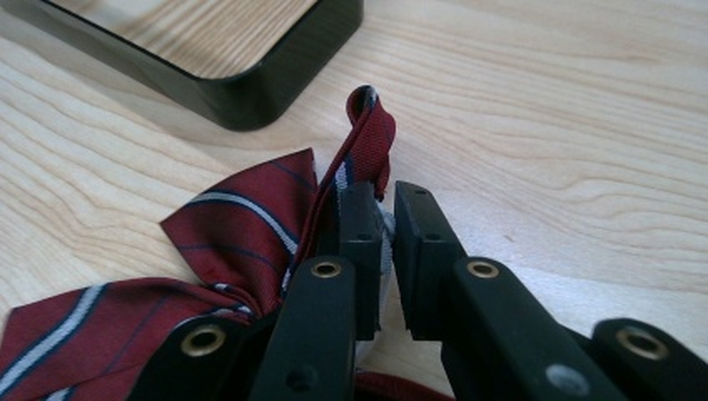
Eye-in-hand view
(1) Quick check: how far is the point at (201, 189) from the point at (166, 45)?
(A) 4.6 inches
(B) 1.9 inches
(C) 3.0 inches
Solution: C
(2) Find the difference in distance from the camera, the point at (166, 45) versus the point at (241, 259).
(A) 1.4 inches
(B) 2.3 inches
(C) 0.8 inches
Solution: B
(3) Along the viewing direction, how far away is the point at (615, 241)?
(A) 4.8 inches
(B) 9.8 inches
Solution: A
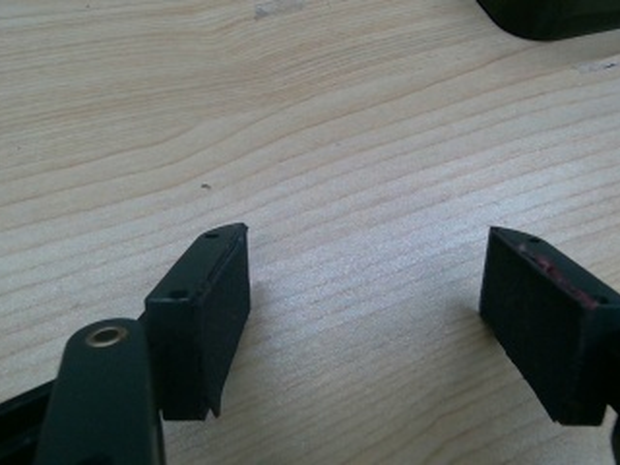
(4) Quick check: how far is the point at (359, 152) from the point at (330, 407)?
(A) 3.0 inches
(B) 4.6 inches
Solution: A
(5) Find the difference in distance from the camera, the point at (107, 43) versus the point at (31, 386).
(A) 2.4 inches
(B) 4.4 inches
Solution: A
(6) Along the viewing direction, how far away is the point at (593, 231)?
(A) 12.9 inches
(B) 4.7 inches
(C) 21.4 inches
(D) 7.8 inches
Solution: B
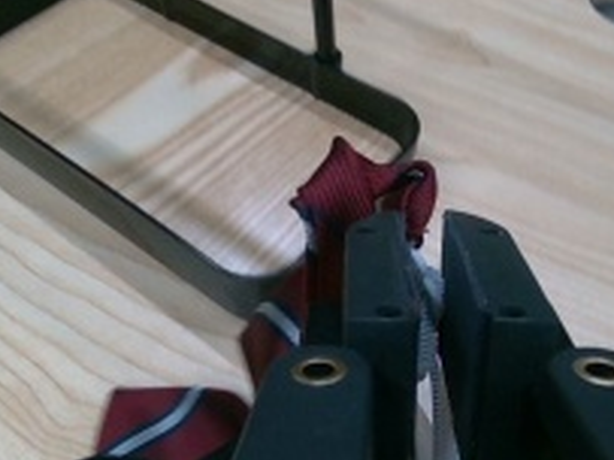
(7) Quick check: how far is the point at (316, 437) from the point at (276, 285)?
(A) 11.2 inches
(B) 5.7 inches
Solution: B
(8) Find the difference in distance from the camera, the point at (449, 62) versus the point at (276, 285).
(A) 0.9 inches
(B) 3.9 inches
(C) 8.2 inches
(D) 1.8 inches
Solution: B
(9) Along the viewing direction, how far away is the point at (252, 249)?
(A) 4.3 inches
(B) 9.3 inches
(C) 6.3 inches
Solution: B
